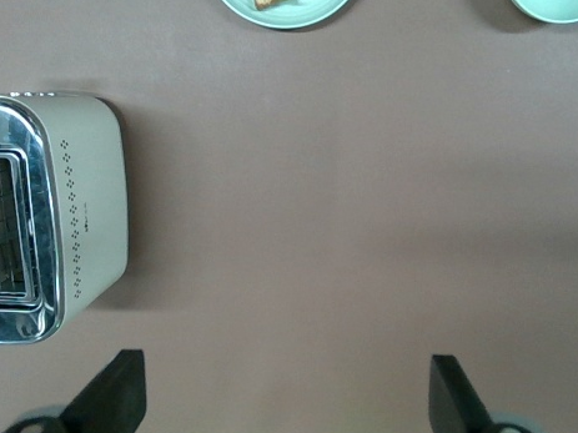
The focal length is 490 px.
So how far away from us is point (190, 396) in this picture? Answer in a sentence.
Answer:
Point (190, 396) sits about 0.715 meters away.
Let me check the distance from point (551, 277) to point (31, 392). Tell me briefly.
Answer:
About 0.752 meters.
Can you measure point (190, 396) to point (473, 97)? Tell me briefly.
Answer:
roughly 0.563 meters
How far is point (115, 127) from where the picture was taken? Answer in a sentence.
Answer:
Point (115, 127) sits about 0.602 meters away.
